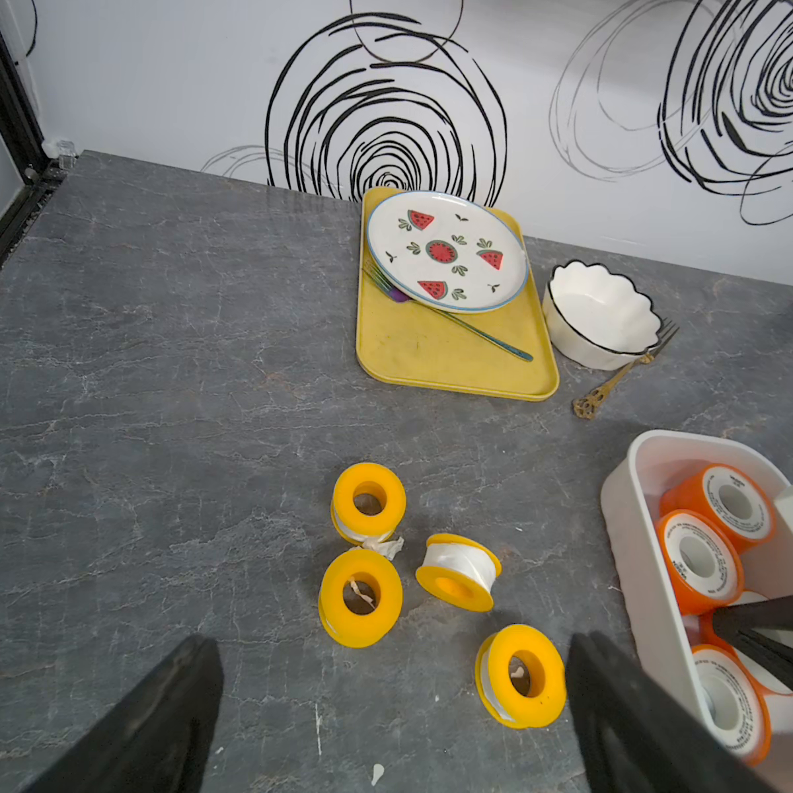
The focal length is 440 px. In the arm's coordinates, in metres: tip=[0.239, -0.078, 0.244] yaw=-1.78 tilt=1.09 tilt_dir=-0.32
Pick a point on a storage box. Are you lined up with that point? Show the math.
Storage box: pixel (618, 500)
Spot straight below the gripper: (311, 706)
Gap right in the image ≈ 0.244 m
Gap up in the image ≈ 0.140 m
Image right, in the arm's axes = (cos(yaw), sin(yaw)) = (cos(-1.78), sin(-1.78)) = (-0.208, -0.978)
Image up, in the arm's axes = (-sin(yaw), cos(yaw)) = (0.978, -0.208)
Move = gap right · image right + gap up · image up = 0.244 · (-0.208, -0.978) + 0.140 · (0.978, -0.208) = (0.086, -0.268) m
Target = tip + move = (0.239, -0.078) + (0.086, -0.268) = (0.325, -0.346) m
Length of the move = √(0.086² + (-0.268)²) = 0.281 m
Lined up (within 0.02 m)? 0.281 ≥ 0.02, so no
